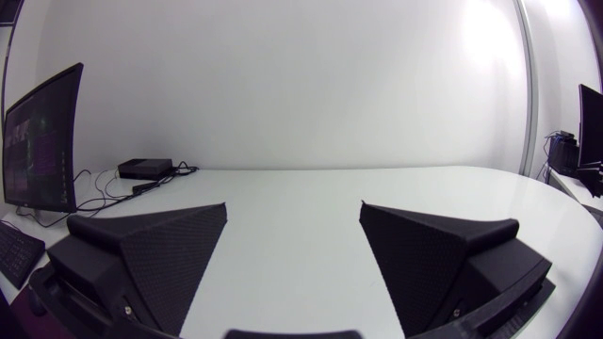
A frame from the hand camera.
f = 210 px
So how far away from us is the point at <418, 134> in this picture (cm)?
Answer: 76.4
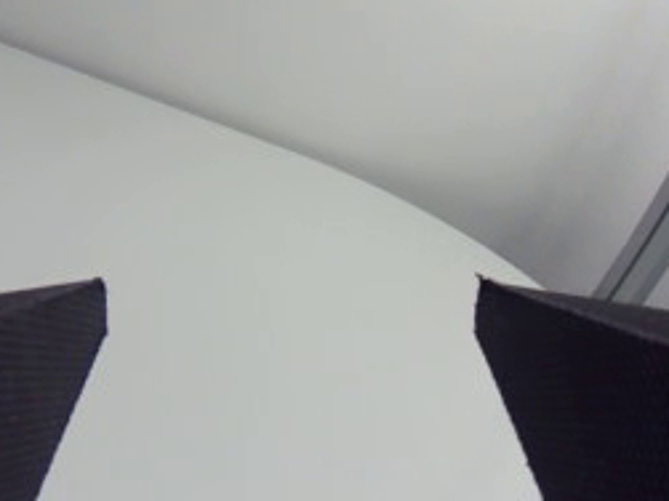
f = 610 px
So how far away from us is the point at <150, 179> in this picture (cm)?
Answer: 60.6
